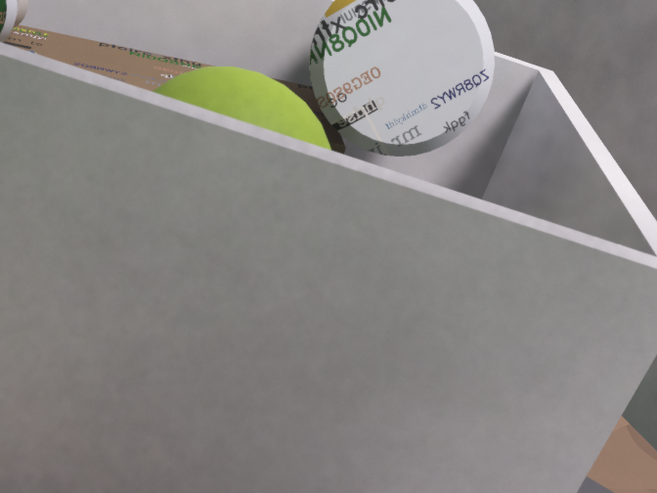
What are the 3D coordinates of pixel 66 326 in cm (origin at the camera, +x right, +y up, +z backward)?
(-8.9, -2.7, -31.4)

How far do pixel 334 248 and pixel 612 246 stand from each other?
3.47 inches

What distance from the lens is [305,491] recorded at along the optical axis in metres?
0.339

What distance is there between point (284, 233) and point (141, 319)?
5.9 cm

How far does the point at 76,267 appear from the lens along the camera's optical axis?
0.998 feet

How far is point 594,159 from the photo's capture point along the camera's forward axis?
390 millimetres

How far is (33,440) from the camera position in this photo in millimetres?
335

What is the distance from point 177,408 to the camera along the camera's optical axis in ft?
1.070

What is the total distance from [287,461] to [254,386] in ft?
0.108

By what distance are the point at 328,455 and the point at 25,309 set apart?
0.117m

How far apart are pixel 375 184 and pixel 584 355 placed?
3.58 inches

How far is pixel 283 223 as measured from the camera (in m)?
0.294

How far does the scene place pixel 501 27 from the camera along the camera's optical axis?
79.3 centimetres

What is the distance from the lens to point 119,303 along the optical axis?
309 mm

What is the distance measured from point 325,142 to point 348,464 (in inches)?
4.59

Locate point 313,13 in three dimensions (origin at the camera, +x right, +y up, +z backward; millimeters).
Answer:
(-8, 128, -513)

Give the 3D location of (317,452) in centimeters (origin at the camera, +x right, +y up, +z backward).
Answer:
(-0.4, -7.3, -33.1)

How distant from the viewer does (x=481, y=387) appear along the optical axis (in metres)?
0.317
